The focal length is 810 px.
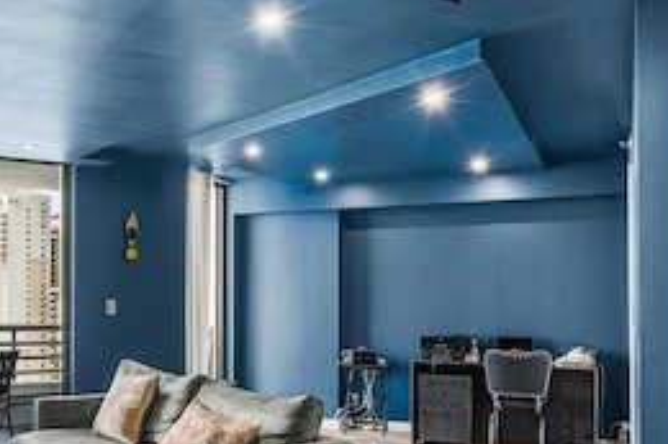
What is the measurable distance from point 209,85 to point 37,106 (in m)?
1.10

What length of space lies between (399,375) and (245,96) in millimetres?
4087

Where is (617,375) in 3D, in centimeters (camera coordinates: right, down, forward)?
(228, 130, 708)

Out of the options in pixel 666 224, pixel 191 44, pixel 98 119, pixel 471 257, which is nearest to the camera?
pixel 666 224

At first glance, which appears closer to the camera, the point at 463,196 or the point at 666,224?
the point at 666,224

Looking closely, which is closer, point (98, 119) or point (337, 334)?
point (98, 119)

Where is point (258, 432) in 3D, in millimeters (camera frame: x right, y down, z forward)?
(-360, 985, 3706)

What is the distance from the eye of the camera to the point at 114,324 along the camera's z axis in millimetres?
6796

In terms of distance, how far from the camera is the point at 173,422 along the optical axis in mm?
4433

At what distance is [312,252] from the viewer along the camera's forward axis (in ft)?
27.9

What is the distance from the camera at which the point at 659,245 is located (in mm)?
3298

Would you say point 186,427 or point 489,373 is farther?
point 489,373

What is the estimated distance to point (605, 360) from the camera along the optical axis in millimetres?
7133

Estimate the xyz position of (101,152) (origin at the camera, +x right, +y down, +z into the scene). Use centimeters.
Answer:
(-194, -57, 661)

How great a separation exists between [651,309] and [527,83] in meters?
2.12

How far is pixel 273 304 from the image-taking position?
873cm

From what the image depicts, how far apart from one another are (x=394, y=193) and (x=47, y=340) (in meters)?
3.53

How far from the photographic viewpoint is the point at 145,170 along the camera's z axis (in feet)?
23.3

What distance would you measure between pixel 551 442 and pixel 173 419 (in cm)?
388

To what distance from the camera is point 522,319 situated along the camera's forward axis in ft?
25.1

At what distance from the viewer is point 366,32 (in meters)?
3.87

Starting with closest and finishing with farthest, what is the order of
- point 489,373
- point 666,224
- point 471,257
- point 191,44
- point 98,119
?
1. point 666,224
2. point 191,44
3. point 98,119
4. point 489,373
5. point 471,257

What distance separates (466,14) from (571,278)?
4118 mm
